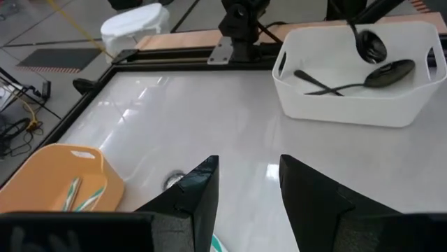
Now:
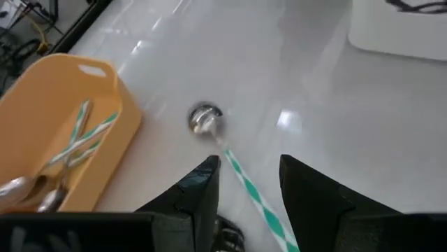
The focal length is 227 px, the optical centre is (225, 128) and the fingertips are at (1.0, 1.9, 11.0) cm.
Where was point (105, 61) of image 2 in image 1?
[94, 148]
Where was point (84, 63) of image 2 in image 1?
[76, 149]
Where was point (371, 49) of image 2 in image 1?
[300, 118]
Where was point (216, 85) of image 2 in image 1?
[187, 155]
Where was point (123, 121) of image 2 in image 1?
[108, 194]
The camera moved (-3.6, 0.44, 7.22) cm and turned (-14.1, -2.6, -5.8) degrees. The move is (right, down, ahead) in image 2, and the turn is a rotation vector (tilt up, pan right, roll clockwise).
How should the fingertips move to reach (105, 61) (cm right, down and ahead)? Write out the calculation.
In image 1: (94, 148)
Lens distortion: small
With the camera's turn undone = (94, 148) rotated by (14.1, 2.6, 5.8) degrees = (107, 79)
Parallax in y = 79 - 61 = 18 px
Pixels from centre = 79 - 128 = -49 px
Depth = (focal length * move down - pixels from centre * move ahead) / parallax = (227 * 0.44 - (-49) * 7.22) / 18 = (99.88 - (-353.78)) / 18 = 453.66 / 18 = 25.2 cm
Right of the camera = (x - centre x) * depth / focal length = (105 - 225) * 25.2 / 227 = -13.3 cm
Down from the camera = (y - centre y) * depth / focal length = (61 - 128) * 25.2 / 227 = -7.4 cm
Offset = (right, down, depth) - fingertips = (-13.3, -7.4, 25.2) - (1.0, 1.9, 11.0) = (-14.3, -9.3, 14.2) cm
If I closed now, would that point be between the fingertips? no
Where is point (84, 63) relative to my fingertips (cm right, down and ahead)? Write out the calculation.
In image 1: (76, 149)
Lens distortion: small
With the camera's turn undone = (76, 149) rotated by (14.1, 2.6, 5.8) degrees = (90, 79)
Parallax in y = 79 - 63 = 16 px
Pixels from centre = 79 - 128 = -49 px
Depth = (focal length * move down - pixels from centre * move ahead) / parallax = (227 * 0.44 - (-49) * 7.22) / 16 = (99.88 - (-353.78)) / 16 = 453.66 / 16 = 28.4 cm
Right of the camera ≈ -17.9 cm
Down from the camera ≈ -8.2 cm
Offset = (right, down, depth) - fingertips = (-17.9, -8.2, 28.4) - (1.0, 1.9, 11.0) = (-18.9, -10.1, 17.4) cm
If I closed now, would that point be between the fingertips? no
